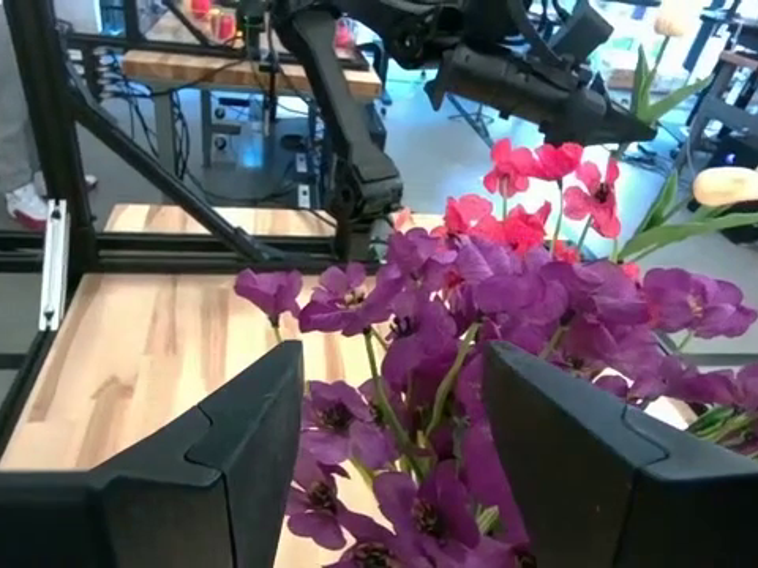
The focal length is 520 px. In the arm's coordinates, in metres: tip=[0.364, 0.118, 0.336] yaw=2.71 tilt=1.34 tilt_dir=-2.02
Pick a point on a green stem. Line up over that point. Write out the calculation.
Green stem: at (446, 387)
Spot straight below the gripper: (375, 524)
Gap right in the image ≈ 0.018 m
Gap up in the image ≈ 0.028 m
Image right, in the arm's axes = (cos(yaw), sin(yaw)) = (cos(2.71), sin(2.71)) = (-0.908, 0.418)
Image up, in the arm's axes = (-sin(yaw), cos(yaw)) = (-0.418, -0.908)
Move = gap right × image right + gap up × image up = 0.018 × (-0.908, 0.418) + 0.028 × (-0.418, -0.908) = (-0.028, -0.018) m
Target = tip + move = (0.364, 0.118) + (-0.028, -0.018) = (0.336, 0.100) m
Length of the move = √((-0.028)² + (-0.018)²) = 0.033 m
Lined up before moving (within 0.02 m)? 0.033 ≥ 0.02, so no
